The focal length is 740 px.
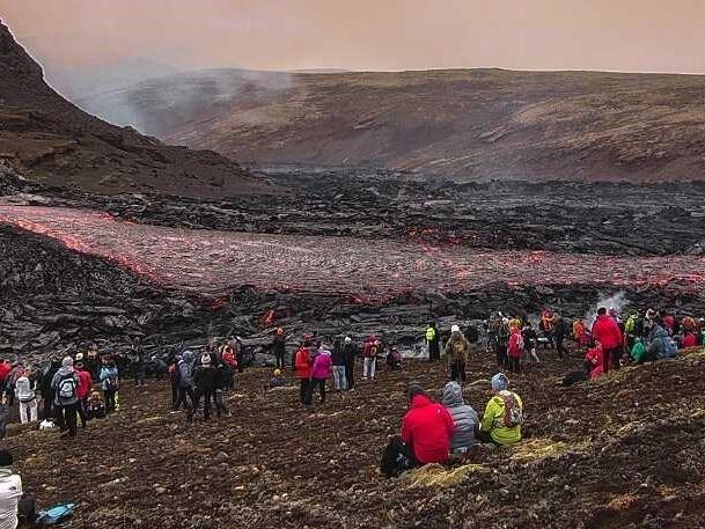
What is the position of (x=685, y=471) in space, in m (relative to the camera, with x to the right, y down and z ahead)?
(4.49, 2.77, 10.03)

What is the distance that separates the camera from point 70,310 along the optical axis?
125 ft

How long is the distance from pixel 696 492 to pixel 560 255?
39.8 meters

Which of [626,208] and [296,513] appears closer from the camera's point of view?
[296,513]

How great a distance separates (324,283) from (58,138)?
3948 cm

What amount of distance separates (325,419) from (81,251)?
29912 millimetres

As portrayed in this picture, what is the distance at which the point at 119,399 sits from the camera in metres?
25.5

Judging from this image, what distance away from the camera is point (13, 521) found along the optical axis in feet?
40.7

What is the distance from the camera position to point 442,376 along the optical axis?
23.5 meters

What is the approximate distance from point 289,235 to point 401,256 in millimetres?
9323

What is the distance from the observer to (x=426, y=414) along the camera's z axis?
12.2m

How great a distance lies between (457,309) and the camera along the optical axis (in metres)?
36.7

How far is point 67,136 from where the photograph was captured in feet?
232

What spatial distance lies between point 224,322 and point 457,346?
1796 centimetres

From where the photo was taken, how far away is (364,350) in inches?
1117

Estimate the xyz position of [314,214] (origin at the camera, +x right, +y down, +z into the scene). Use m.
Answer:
(-3.03, -4.08, 59.42)

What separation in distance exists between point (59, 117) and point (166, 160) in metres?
12.7

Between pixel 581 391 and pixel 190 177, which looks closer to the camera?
pixel 581 391

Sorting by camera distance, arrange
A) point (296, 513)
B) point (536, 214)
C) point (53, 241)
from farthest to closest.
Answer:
point (536, 214)
point (53, 241)
point (296, 513)

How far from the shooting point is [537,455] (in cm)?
1211

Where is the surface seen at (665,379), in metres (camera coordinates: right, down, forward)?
(6.87, 2.50, 16.22)

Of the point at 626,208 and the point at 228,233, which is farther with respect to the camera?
the point at 626,208

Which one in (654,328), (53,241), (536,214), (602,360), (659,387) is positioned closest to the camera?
(659,387)
